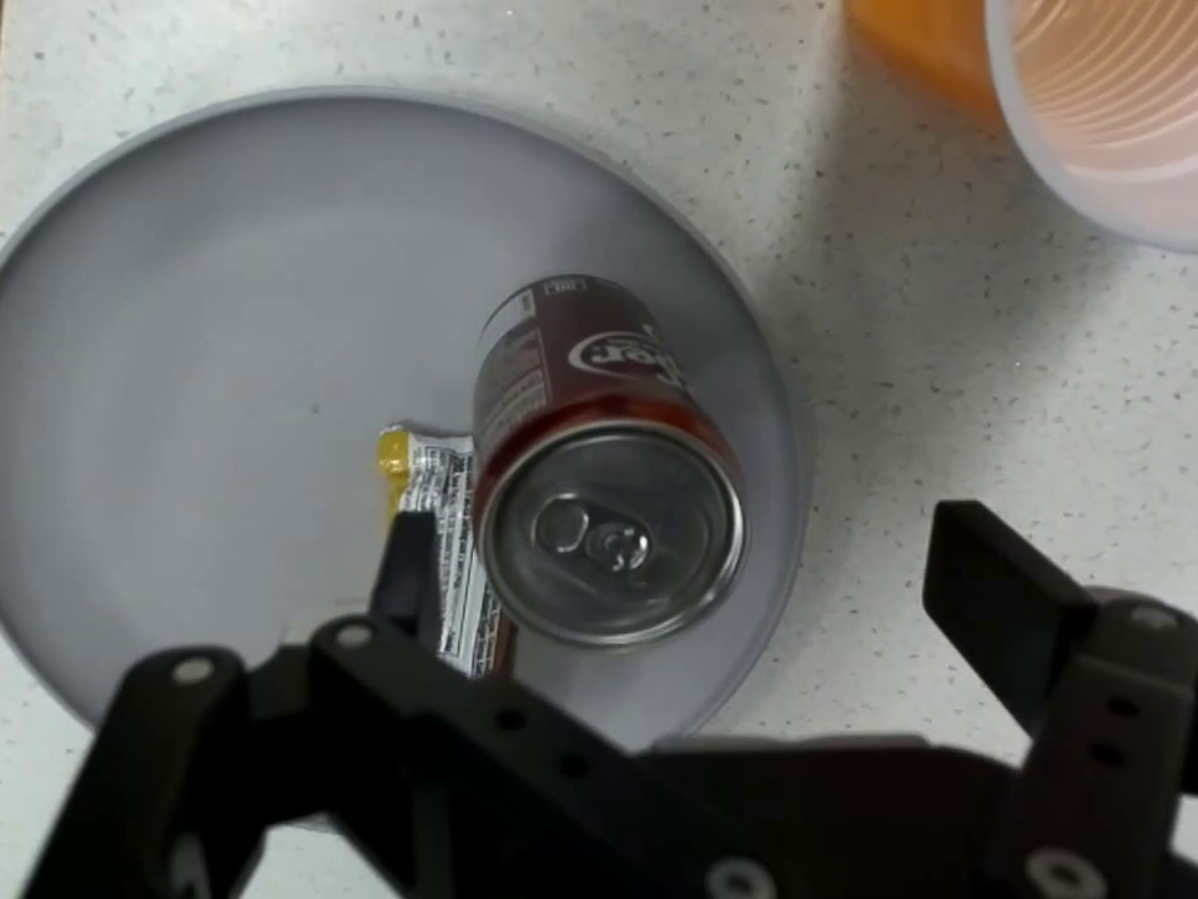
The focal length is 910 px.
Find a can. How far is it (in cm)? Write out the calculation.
Pixel: (612, 526)
Opposite edges: (477, 468), (732, 453)
Size in the image = √((732 − 477)² + (468 − 453)²) = 255 px
Real size ≈ 5.0 cm
Distance from the camera = focal length × real size / size in the image = 910 × 5.0 / 255 = 17.8 cm
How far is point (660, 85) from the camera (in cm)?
24.3
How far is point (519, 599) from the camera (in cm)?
18.3
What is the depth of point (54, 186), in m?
0.254
